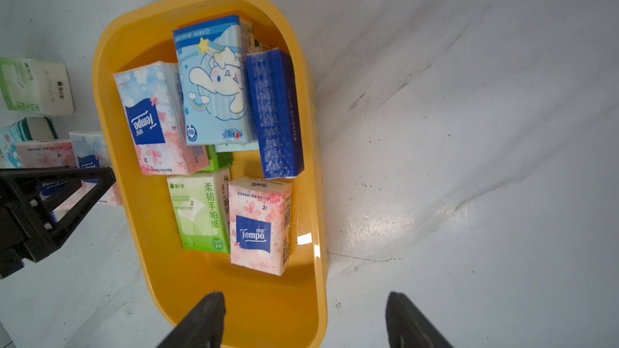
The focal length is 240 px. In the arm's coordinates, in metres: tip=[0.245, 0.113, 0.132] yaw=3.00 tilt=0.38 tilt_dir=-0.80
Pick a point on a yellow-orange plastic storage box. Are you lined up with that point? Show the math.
Yellow-orange plastic storage box: at (268, 312)
Spot straight below the gripper: (349, 200)
Gap right in the picture ~ -0.066 m
Gap up in the picture ~ -0.099 m
Picture right, in the arm's axes = (cos(yaw), sin(yaw)) = (cos(3.00), sin(3.00)) = (-0.990, 0.141)
Picture up, in the arm's axes = (-sin(yaw), cos(yaw)) = (-0.141, -0.990)
Move = gap right * picture right + gap up * picture up = -0.066 * (-0.990, 0.141) + (-0.099) * (-0.141, -0.990) = (0.079, 0.089) m
Target = tip + move = (0.245, 0.113) + (0.079, 0.089) = (0.324, 0.202) m
Distance to move = sqrt(0.079**2 + 0.089**2) = 0.119 m
Lined up (within 0.02 m)? 0.119 >= 0.02, so no
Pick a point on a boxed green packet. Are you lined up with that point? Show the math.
Boxed green packet: at (199, 212)
Spot straight below the gripper: (349, 200)
Gap right in the picture ~ -0.129 m
Gap up in the picture ~ -0.014 m
Picture right, in the arm's axes = (cos(yaw), sin(yaw)) = (cos(3.00), sin(3.00)) = (-0.990, 0.141)
Picture up, in the arm's axes = (-sin(yaw), cos(yaw)) = (-0.141, -0.990)
Move = gap right * picture right + gap up * picture up = -0.129 * (-0.990, 0.141) + (-0.014) * (-0.141, -0.990) = (0.130, -0.004) m
Target = tip + move = (0.245, 0.113) + (0.130, -0.004) = (0.375, 0.109) m
Distance to move = sqrt(0.130**2 + (-0.004)**2) = 0.130 m
Lined up (within 0.02 m)? 0.130 >= 0.02, so no
